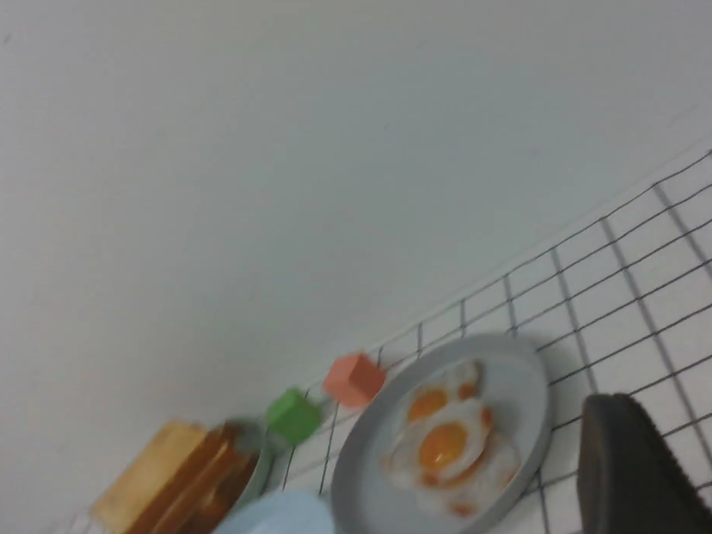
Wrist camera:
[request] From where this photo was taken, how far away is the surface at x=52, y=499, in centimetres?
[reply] 89.6 cm
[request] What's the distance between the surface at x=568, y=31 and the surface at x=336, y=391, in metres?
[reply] 0.345 m
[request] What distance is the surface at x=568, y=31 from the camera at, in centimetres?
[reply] 51.5 cm
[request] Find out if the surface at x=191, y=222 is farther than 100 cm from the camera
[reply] nope
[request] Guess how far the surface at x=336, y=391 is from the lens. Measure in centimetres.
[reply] 60.3 cm
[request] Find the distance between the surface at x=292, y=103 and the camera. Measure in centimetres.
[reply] 56.8 cm
